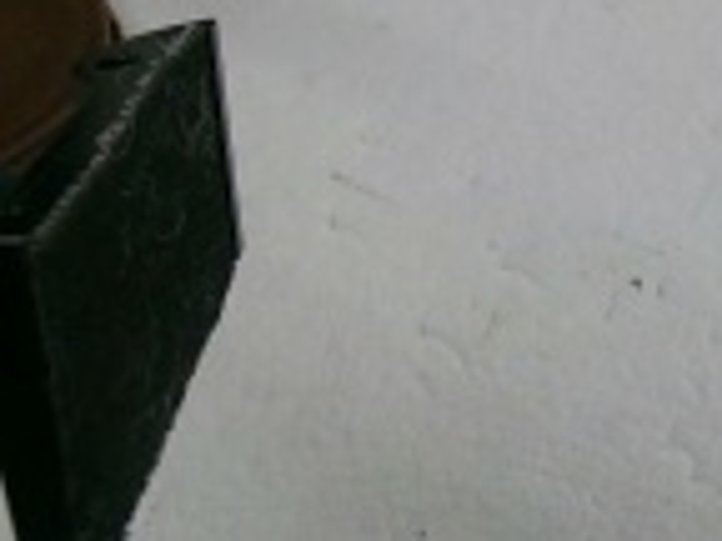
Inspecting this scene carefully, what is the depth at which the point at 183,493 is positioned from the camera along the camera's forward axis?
179 millimetres

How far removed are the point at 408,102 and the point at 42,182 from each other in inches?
5.67

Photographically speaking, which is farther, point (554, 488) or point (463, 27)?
point (463, 27)

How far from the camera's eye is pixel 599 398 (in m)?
0.178

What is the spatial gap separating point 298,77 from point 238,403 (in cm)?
7.5

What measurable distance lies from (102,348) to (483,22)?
164 millimetres

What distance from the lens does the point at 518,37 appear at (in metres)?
0.229

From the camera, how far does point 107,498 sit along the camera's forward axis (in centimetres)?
8.7

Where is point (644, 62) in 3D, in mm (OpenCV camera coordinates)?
(59, -43, 220)

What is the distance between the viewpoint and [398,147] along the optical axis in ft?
0.704

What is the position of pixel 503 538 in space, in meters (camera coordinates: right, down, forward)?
(0.022, 0.040, 0.167)

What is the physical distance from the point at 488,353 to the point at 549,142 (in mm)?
48

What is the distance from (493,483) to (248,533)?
0.038 m

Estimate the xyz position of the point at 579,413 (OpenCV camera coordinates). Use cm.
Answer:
(3.6, 2.3, 17.7)

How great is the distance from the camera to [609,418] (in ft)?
0.576

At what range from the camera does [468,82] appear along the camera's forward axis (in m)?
0.223

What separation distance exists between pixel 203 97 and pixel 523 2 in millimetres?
143

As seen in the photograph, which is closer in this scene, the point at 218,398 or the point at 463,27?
the point at 218,398

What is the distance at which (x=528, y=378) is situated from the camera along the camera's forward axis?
0.182 meters

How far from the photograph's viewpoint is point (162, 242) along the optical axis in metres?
0.096
